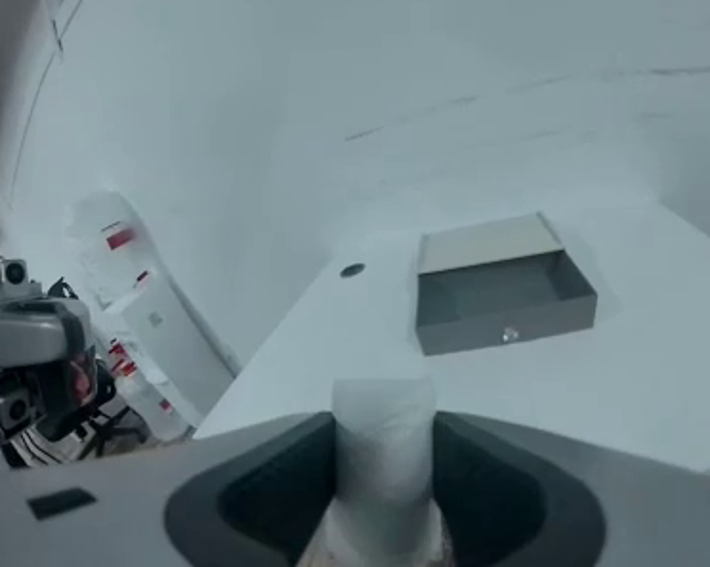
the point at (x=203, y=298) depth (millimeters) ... 1129
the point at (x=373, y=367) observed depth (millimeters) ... 387
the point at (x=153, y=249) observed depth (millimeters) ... 1079
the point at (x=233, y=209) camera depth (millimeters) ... 832
